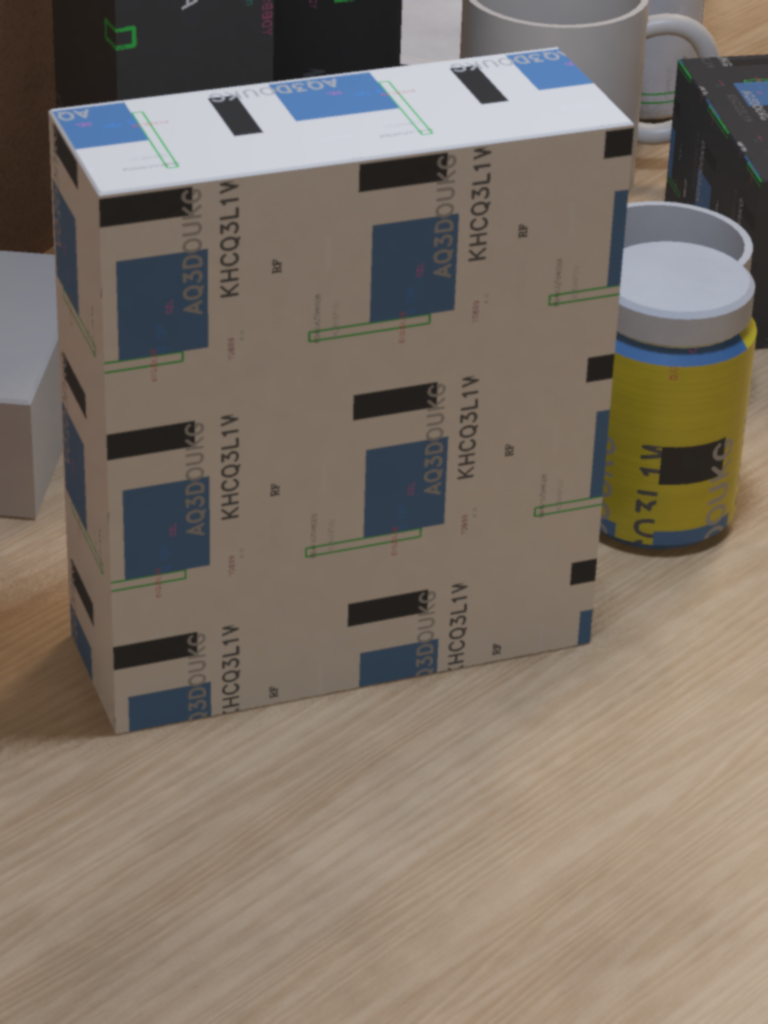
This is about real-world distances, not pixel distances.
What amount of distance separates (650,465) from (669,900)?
0.648ft

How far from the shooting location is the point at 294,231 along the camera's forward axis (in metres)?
0.851

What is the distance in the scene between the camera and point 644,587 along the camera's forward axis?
1.015 meters

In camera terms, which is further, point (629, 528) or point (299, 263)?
point (629, 528)

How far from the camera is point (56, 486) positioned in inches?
41.76

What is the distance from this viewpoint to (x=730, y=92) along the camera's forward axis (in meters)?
1.191

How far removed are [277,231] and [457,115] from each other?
73 millimetres

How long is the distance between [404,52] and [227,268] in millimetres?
578

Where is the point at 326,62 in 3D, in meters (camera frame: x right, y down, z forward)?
(-0.025, -0.199, 1.221)

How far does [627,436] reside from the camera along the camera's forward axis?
1.007 metres

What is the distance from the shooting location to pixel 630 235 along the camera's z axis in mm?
1110

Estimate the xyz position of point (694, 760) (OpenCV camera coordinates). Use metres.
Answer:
(0.105, 0.084, 0.930)

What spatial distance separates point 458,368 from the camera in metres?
0.900

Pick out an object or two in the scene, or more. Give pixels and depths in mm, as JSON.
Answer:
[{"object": "box", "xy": [334, 377], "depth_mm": 885}]

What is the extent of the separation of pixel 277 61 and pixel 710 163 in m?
0.198

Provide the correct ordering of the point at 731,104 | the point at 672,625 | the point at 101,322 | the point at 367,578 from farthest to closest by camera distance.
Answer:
1. the point at 731,104
2. the point at 672,625
3. the point at 367,578
4. the point at 101,322

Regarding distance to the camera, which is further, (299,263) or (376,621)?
(376,621)

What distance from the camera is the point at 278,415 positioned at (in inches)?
34.85
